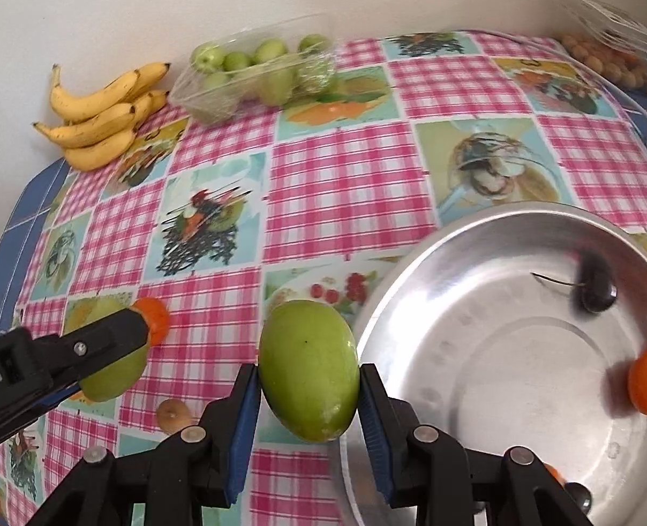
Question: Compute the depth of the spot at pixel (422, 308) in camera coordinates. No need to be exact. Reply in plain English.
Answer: The spot at pixel (422, 308) sits about 18 centimetres away.

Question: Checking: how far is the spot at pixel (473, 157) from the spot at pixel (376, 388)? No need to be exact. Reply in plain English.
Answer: Looks like 21 centimetres.

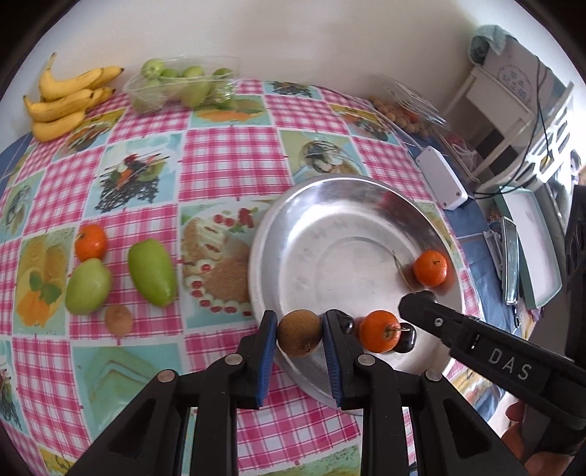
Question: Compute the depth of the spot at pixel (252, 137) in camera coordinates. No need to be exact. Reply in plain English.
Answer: The spot at pixel (252, 137) sits about 26 centimetres away.

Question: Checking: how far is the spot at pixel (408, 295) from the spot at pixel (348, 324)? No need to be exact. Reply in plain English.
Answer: Looks like 5 centimetres.

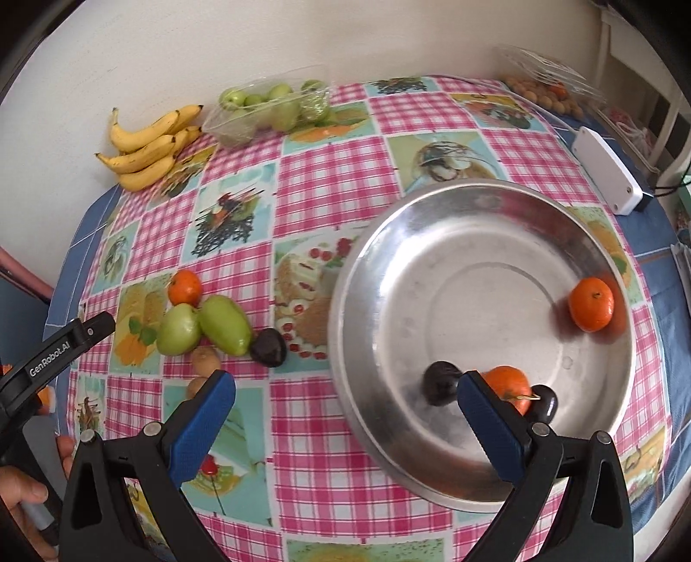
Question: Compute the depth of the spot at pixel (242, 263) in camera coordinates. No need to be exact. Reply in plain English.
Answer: The spot at pixel (242, 263) sits about 23 centimetres away.

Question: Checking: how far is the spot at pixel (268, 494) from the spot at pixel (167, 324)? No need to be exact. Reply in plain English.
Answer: Looks like 16 centimetres.

